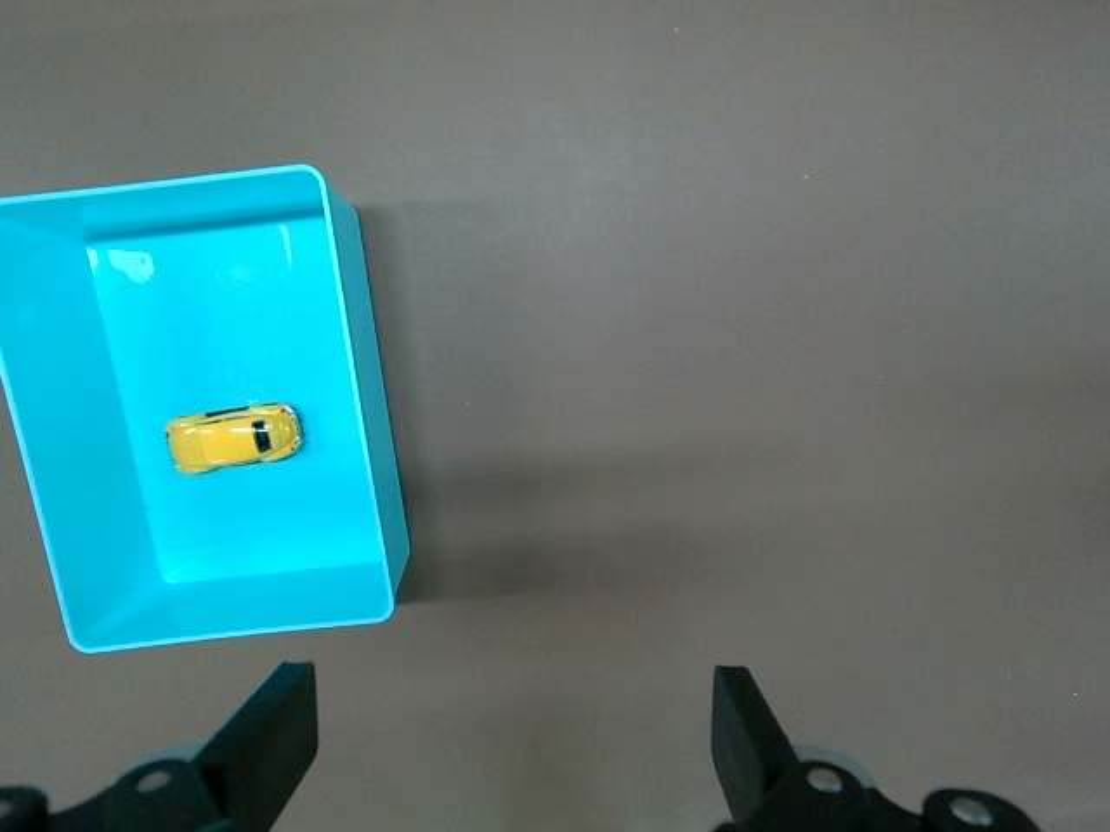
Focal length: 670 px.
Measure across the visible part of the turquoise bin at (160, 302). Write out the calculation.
True span: about 32.4 cm
Edge pixels: (173, 181), (225, 635)
Apparent span = sqrt((225 - 173)^2 + (635 - 181)^2) = 457 px
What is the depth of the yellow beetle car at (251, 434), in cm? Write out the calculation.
True span: about 10.0 cm
Edge pixels: (170, 448), (298, 427)
Apparent span = sqrt((298 - 170)^2 + (448 - 427)^2) = 130 px
Distance = focal length * true span / apparent span = 670 * 10.0 / 130 = 51.5 cm
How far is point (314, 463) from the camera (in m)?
0.57
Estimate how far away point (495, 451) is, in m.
0.57
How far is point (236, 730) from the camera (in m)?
0.12
